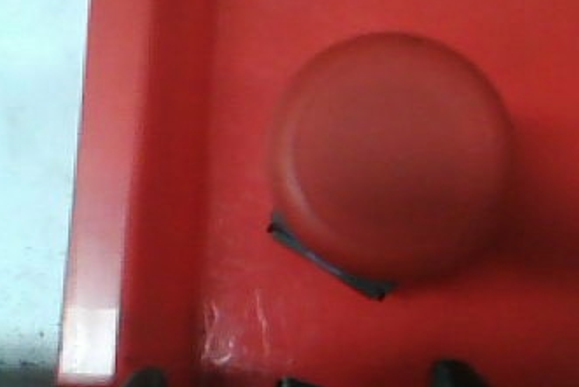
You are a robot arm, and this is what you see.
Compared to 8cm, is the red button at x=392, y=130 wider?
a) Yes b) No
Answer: b
